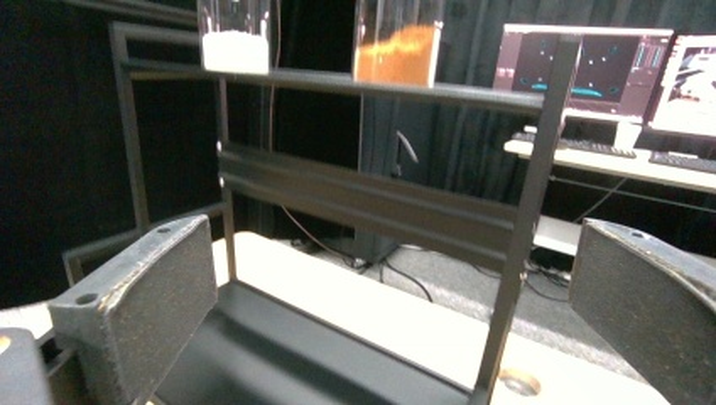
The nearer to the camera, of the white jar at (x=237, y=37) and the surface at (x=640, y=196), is the white jar at (x=237, y=37).
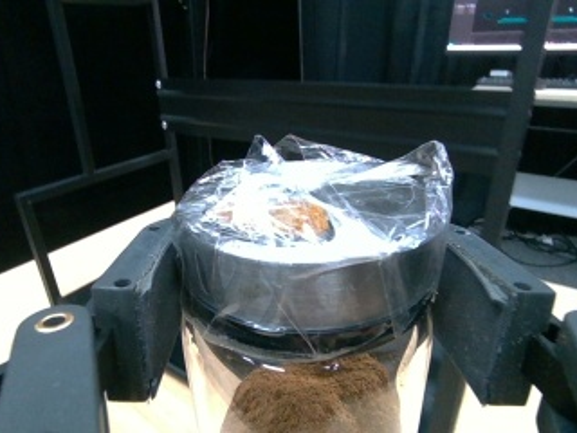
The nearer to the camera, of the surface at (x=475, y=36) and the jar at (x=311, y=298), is the jar at (x=311, y=298).
